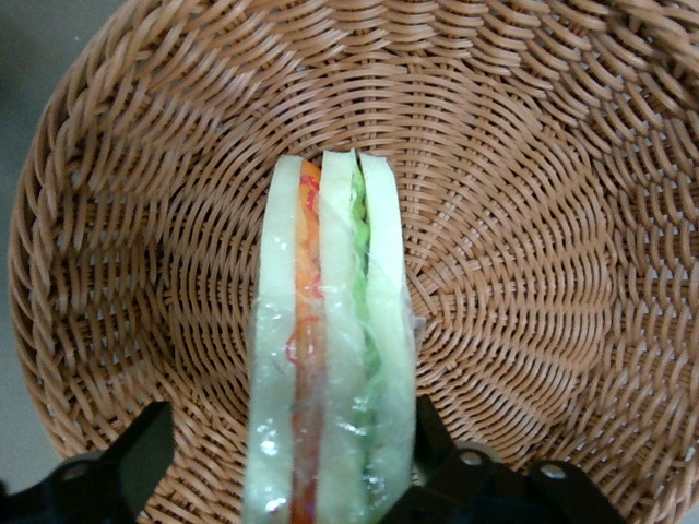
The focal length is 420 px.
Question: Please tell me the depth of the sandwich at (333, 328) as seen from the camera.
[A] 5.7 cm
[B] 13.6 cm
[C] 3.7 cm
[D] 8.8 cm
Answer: [B] 13.6 cm

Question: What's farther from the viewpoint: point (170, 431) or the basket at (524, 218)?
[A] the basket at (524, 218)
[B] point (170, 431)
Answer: [A] the basket at (524, 218)

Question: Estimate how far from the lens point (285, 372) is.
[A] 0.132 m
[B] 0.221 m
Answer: [A] 0.132 m

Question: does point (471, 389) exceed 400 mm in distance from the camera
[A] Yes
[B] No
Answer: [B] No

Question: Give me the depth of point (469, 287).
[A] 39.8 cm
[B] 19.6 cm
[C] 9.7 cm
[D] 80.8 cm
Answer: [B] 19.6 cm

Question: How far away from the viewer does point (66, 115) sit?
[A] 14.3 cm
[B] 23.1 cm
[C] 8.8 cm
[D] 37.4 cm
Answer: [A] 14.3 cm

